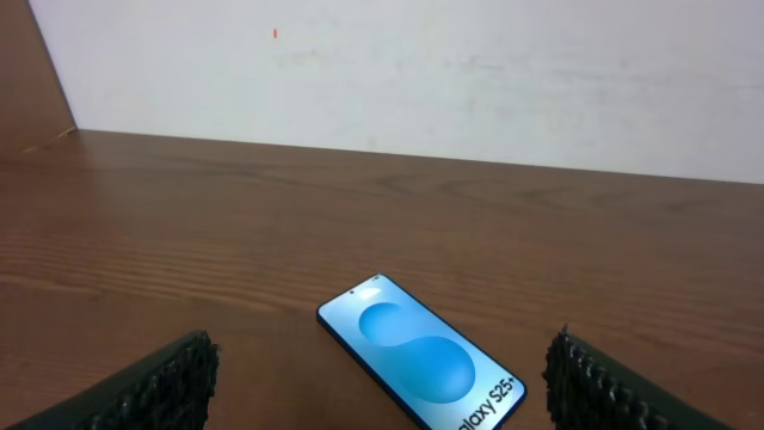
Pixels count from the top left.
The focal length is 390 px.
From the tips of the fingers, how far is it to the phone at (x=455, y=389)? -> 19.2 cm
